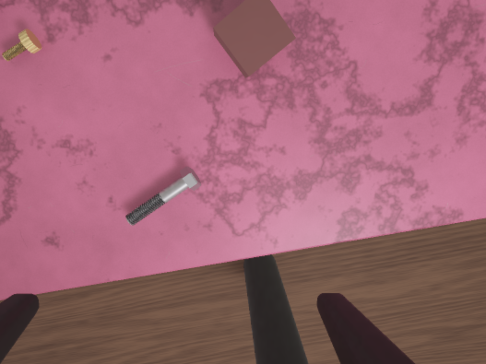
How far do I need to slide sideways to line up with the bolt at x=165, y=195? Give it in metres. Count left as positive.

+0.026

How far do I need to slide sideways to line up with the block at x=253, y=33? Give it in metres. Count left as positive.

-0.033

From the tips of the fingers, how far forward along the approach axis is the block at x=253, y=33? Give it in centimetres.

15.2

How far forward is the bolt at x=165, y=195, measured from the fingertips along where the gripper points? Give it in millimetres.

174

